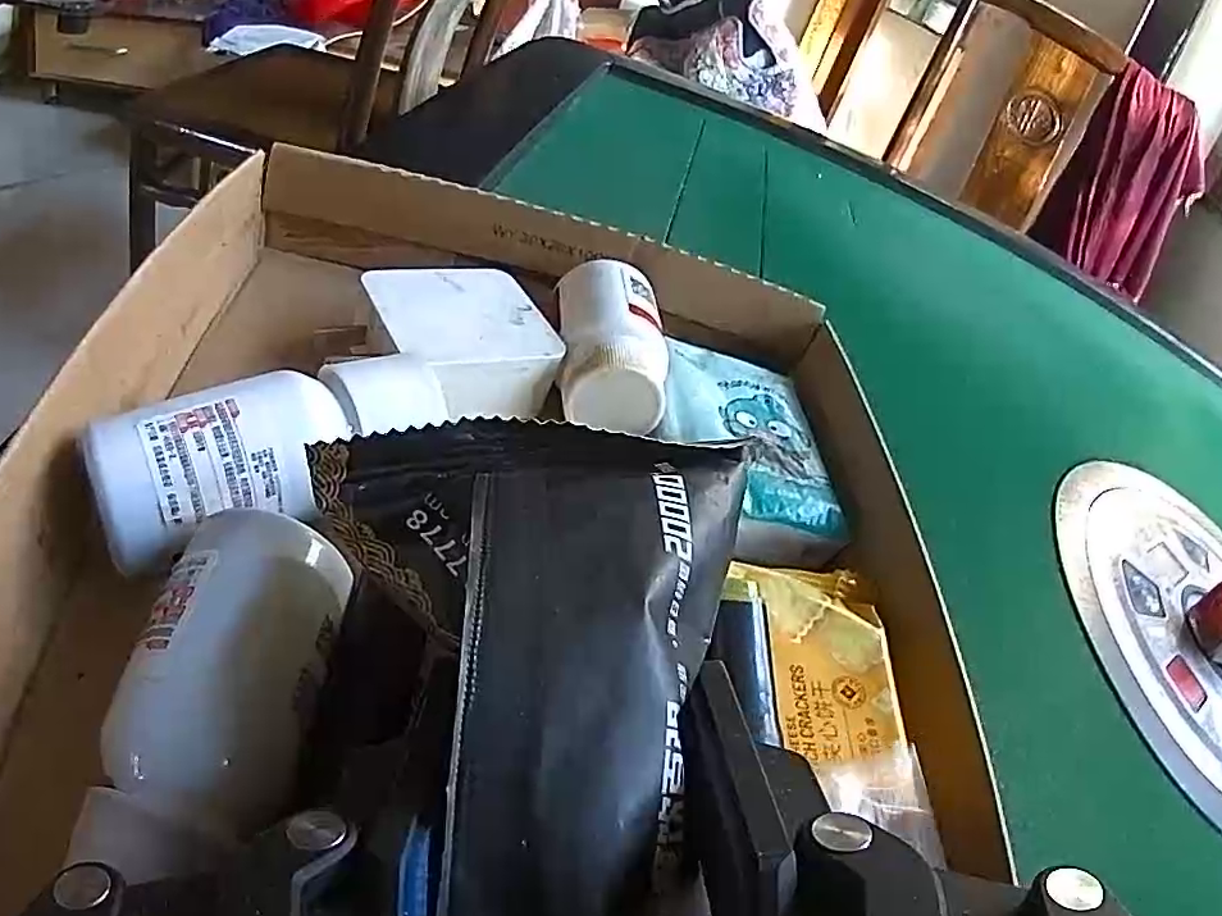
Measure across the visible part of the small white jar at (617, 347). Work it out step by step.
Real size ≈ 2.9 cm
Endpoints: (565, 346), (667, 348)
Size in the image = √((667 - 565)² + (348 - 346)²) = 102 px
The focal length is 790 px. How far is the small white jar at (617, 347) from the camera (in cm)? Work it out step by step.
Distance = focal length × real size / size in the image = 790 × 2.9 / 102 = 22.5 cm
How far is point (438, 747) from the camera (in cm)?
9.1
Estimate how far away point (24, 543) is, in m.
0.128
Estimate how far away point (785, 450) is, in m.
0.228
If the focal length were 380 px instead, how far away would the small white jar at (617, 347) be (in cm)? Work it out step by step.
Distance = focal length × real size / size in the image = 380 × 2.9 / 102 = 10.8 cm
